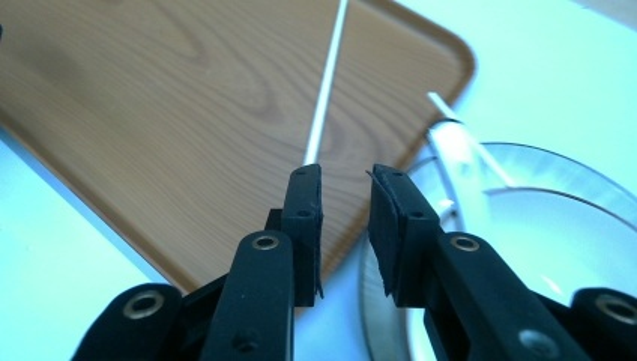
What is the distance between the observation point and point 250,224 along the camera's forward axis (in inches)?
7.65

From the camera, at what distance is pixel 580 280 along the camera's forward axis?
0.152 m

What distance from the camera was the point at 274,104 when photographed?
23.2 cm

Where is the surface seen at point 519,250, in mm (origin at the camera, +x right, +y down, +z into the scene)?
(98, 34, 158)

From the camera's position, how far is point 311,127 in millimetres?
225

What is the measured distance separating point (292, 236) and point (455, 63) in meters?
0.238

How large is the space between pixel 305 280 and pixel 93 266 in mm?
161

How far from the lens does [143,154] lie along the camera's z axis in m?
0.210

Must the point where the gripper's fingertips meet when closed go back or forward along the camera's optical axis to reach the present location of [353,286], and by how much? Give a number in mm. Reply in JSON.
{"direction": "forward", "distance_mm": 72}

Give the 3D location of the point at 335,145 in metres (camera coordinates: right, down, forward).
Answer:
(0.012, -0.024, 0.220)

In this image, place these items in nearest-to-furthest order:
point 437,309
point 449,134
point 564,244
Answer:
point 437,309 < point 449,134 < point 564,244

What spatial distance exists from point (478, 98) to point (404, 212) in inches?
8.34

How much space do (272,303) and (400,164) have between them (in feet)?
0.579

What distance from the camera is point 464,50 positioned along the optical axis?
25.4cm

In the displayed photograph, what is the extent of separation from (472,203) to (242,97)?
0.170 meters

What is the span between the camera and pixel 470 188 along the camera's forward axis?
12.5 cm

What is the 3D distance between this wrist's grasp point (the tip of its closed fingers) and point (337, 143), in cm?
11.3

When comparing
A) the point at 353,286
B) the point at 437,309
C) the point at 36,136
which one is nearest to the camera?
the point at 437,309

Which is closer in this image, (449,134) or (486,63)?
(449,134)

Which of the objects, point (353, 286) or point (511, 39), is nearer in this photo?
point (353, 286)

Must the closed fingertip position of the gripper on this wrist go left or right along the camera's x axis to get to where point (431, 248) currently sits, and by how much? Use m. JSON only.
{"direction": "right", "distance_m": 0.017}

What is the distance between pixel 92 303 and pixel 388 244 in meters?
0.173

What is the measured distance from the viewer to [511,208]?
0.140 metres

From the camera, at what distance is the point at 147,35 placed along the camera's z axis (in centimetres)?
25.2

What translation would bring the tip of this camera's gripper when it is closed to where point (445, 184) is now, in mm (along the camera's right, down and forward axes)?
(40, -5, 13)

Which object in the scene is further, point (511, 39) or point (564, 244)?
point (511, 39)

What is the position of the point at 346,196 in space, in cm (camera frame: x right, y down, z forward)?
(1.8, 1.0, 20.5)
